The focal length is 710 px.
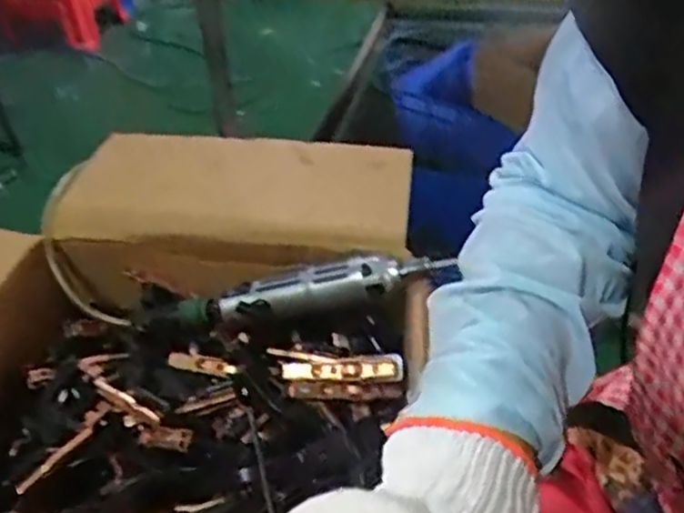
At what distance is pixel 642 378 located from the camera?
0.981 ft

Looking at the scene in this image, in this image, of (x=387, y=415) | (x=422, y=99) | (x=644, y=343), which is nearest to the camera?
(x=644, y=343)

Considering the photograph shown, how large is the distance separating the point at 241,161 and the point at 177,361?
0.232m

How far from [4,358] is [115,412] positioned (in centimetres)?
11.4

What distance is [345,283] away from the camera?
22.75 inches

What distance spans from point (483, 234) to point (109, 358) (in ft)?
1.316

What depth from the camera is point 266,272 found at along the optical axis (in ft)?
2.289

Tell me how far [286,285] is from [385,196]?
178mm

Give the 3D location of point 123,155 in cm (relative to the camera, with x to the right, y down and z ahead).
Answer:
(-21.1, -9.7, 68.7)

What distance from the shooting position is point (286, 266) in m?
0.701

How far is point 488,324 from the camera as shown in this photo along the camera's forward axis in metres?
0.305

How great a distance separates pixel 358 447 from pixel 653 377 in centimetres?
29.8

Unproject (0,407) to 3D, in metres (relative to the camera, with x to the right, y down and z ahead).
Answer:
(-0.295, 0.131, 0.615)

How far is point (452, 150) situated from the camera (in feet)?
5.401

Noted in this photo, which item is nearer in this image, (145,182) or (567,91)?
(567,91)

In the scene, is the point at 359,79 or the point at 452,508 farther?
the point at 359,79

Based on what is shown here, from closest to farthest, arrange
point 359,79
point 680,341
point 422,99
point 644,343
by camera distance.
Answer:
point 680,341 → point 644,343 → point 422,99 → point 359,79

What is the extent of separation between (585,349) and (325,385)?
30.9 cm

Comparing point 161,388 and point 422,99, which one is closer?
point 161,388

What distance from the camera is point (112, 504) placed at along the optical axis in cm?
53.7

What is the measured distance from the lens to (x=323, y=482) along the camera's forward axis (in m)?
0.531

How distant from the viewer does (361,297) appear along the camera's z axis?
582 millimetres

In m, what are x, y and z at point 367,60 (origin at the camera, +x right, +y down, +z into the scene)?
(0.073, -0.568, 2.067)
